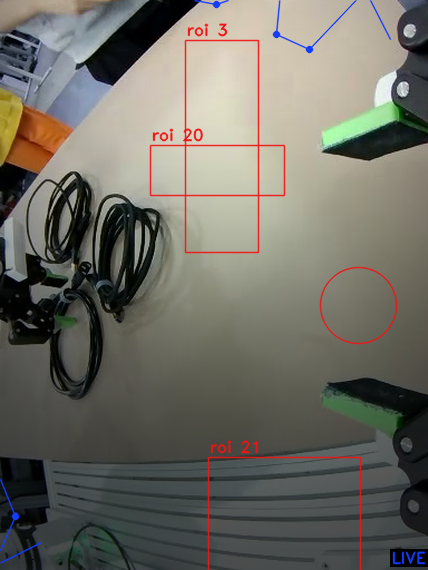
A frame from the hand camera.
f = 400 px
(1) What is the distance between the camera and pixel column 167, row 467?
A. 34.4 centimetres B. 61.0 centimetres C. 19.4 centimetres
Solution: B. 61.0 centimetres
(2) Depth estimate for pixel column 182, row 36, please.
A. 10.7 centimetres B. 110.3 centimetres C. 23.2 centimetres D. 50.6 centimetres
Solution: D. 50.6 centimetres
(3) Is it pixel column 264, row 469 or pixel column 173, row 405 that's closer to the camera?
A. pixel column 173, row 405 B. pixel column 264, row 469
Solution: A. pixel column 173, row 405
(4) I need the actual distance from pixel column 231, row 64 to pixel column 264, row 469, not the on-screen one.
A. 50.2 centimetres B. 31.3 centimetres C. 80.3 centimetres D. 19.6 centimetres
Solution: A. 50.2 centimetres
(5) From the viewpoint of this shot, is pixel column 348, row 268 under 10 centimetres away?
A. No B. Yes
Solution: A. No
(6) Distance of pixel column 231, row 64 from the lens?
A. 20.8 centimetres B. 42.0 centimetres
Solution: B. 42.0 centimetres
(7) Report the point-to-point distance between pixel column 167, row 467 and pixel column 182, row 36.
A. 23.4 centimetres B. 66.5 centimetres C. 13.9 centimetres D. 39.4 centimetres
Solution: B. 66.5 centimetres
